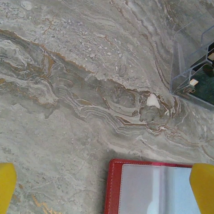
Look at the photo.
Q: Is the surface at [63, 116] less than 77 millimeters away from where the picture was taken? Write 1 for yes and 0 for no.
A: 0
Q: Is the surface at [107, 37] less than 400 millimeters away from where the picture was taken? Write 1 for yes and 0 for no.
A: 1
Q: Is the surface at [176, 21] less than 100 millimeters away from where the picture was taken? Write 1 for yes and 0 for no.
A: 0
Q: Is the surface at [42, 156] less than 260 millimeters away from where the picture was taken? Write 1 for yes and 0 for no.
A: 1
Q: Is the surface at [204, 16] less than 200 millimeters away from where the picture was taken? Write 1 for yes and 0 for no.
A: 0
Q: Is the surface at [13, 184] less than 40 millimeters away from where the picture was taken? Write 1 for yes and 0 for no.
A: 0
